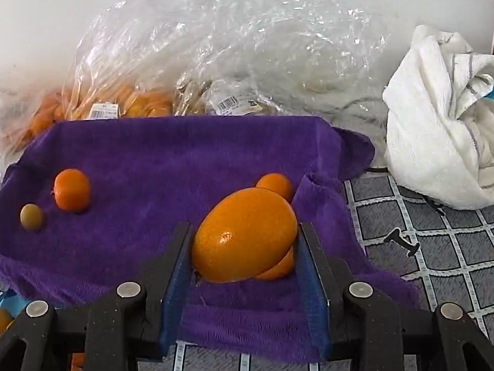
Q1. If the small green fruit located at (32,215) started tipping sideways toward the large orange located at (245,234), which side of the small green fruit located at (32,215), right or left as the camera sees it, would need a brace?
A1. Right

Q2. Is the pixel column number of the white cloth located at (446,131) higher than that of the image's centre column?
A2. Yes

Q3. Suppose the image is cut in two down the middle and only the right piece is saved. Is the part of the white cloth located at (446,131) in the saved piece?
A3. Yes

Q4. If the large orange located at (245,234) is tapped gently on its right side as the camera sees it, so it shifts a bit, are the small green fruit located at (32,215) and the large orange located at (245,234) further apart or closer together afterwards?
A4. Closer together

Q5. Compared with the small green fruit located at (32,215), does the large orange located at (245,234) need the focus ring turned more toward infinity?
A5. No

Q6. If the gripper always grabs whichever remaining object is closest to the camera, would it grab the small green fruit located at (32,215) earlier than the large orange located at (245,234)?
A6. No

